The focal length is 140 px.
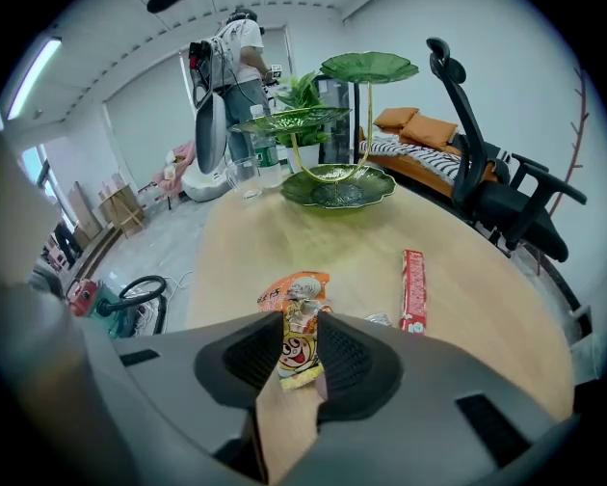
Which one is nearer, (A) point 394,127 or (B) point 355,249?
(B) point 355,249

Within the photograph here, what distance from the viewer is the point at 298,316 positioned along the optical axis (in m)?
0.117

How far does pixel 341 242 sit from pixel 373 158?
5.933 ft

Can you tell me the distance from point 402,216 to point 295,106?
405 millimetres

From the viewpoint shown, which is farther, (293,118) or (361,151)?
(361,151)

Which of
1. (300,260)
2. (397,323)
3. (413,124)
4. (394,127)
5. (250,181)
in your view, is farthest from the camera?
(394,127)

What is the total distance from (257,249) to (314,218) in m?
0.119

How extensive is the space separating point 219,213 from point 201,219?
4.541 ft

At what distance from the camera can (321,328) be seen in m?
0.097

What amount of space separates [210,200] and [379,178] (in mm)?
2098

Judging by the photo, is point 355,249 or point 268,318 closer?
point 268,318

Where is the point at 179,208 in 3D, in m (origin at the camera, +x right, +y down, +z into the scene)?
(-1.919, -0.526, 1.806)

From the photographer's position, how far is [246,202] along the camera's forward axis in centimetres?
36.7

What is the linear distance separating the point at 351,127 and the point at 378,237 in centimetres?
146.2

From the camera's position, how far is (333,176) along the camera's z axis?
35.6 cm

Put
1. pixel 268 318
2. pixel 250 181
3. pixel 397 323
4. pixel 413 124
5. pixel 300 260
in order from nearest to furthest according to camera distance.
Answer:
1. pixel 268 318
2. pixel 397 323
3. pixel 300 260
4. pixel 250 181
5. pixel 413 124

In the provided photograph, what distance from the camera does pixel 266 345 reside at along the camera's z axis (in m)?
0.080

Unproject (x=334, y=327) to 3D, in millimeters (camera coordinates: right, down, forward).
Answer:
(20, 53, 82)

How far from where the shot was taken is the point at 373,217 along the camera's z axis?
0.828 ft

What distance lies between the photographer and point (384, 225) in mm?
233

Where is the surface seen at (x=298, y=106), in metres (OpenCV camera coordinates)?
(-0.013, -0.382, 0.316)

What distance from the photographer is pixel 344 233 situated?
23.0 cm

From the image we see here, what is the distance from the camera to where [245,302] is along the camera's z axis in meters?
0.161
